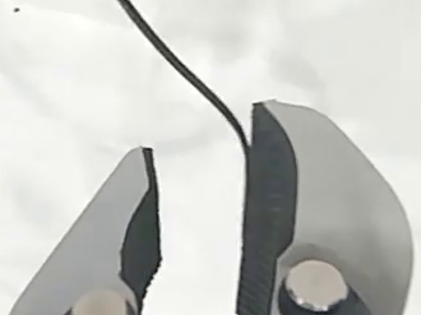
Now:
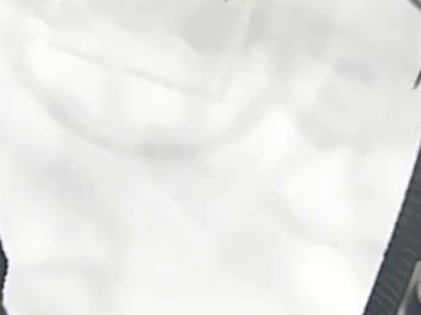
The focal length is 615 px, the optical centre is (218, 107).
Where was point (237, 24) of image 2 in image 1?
[184, 48]
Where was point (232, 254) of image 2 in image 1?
[214, 271]
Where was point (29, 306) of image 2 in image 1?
out of view
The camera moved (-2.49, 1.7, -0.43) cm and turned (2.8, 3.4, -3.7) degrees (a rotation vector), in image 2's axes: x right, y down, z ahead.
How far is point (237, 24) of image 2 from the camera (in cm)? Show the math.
Same point in image 1: (184, 48)
Lens distortion: small
Without the rotation = (184, 48) rotated by (-2.8, -3.4, 3.7) degrees = (150, 75)
Parallax in x = 150 - 237 = -87 px
Pixels from centre = 150 - 218 = -68 px
Depth = (focal length × move right - pixels from centre × move ahead) / parallax = (615 × (-2.49) - (-68) × (-0.43)) / (-87) = (-1531.35 - 29.24) / (-87) = -1560.59 / (-87) = 17.9 cm
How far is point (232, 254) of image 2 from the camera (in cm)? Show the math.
Same point in image 1: (214, 271)
Lens distortion: small
Without the rotation = (214, 271) rotated by (-2.8, -3.4, 3.7) degrees = (165, 302)
Parallax in x = 165 - 232 = -67 px
Pixels from centre = 165 - 218 = -53 px
Depth = (focal length × move right - pixels from centre × move ahead) / parallax = (615 × (-2.49) - (-53) × (-0.43)) / (-67) = (-1531.35 - 22.79) / (-67) = -1554.14 / (-67) = 23.2 cm
